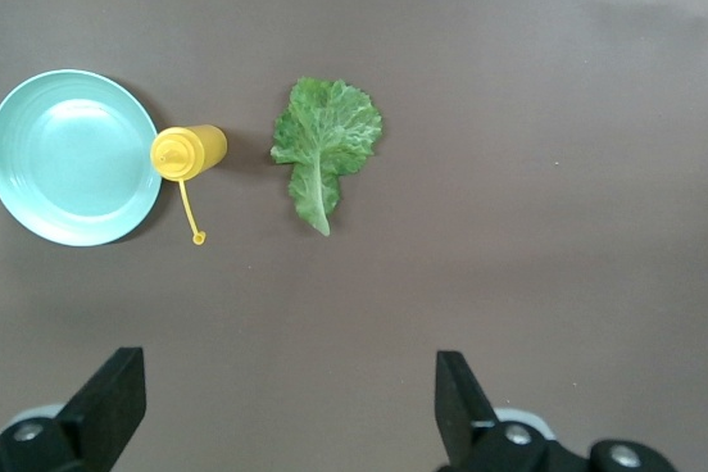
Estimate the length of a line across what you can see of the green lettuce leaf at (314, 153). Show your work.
True span ≈ 14.2 cm
Opposite edges: (291, 196), (352, 86)
Span in pixels = √((352 - 291)² + (196 - 86)²) = 126 px
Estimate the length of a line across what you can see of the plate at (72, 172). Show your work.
True span ≈ 19.9 cm
Opposite edges: (63, 69), (82, 245)
Span in pixels = √((82 - 63)² + (245 - 69)²) = 177 px
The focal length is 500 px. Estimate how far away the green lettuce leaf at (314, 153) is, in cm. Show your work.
Distance = focal length · true span / span in pixels = 500 · 14.2 / 126 = 56.3 cm
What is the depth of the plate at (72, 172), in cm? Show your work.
Distance = focal length · true span / span in pixels = 500 · 19.9 / 177 = 56.2 cm
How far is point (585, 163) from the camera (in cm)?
57.5
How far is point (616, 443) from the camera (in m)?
0.101
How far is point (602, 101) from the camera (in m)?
0.564
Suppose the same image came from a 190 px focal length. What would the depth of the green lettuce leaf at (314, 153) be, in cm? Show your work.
Distance = focal length · true span / span in pixels = 190 · 14.2 / 126 = 21.4 cm
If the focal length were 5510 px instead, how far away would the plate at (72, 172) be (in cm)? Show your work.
Distance = focal length · true span / span in pixels = 5510 · 19.9 / 177 = 619.5 cm
